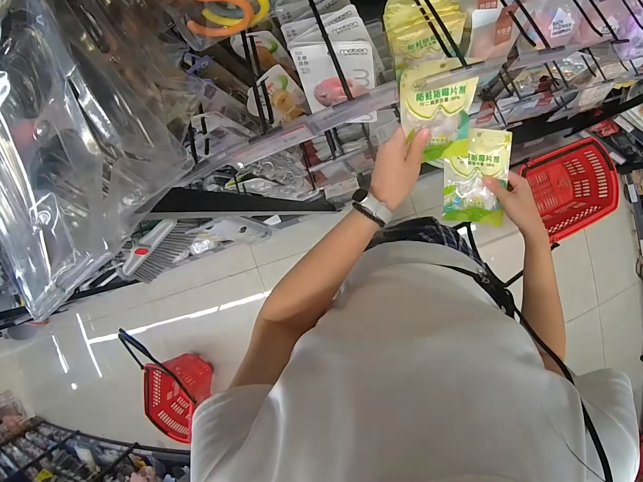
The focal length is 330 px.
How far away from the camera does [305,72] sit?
0.401 m

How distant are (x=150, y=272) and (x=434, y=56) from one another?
0.999 m

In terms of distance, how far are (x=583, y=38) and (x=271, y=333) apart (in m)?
0.728

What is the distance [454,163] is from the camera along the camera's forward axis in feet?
1.590

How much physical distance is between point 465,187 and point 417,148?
153mm

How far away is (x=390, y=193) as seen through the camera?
0.405m

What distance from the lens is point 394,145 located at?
390mm

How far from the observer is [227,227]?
924 millimetres

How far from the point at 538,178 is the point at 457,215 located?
3.555 ft

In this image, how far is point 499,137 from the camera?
1.424 ft

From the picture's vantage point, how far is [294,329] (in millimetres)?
388

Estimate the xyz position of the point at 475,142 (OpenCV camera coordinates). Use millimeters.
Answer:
(245, -159, 463)

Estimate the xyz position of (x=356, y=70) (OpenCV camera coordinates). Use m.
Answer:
(0.040, -0.228, 0.393)

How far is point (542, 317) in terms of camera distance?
394 mm

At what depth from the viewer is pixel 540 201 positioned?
1285 mm

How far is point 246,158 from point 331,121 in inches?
4.22

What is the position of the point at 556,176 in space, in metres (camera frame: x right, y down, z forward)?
(1.146, -0.308, 1.269)

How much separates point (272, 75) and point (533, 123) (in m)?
1.246
